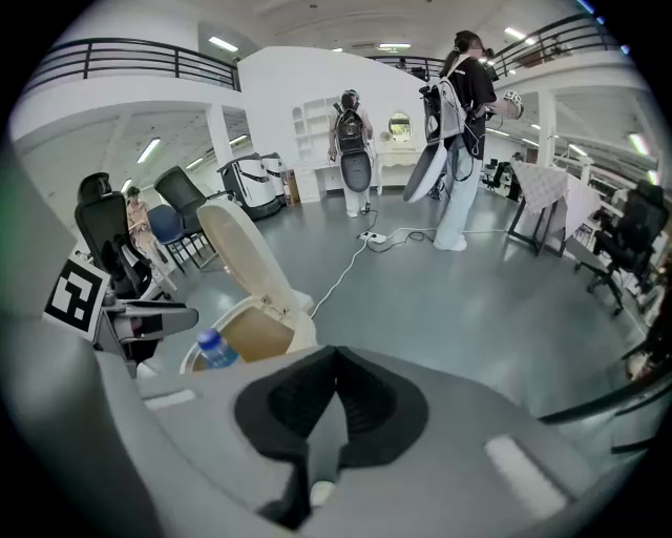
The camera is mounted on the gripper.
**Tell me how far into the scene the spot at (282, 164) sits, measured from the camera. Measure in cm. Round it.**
291 centimeters

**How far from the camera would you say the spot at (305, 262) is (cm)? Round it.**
124 centimeters

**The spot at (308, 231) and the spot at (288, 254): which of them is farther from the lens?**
the spot at (308, 231)

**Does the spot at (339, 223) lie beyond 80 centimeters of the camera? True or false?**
true

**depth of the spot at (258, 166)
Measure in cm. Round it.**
218 centimeters

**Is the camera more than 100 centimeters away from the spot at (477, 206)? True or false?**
true

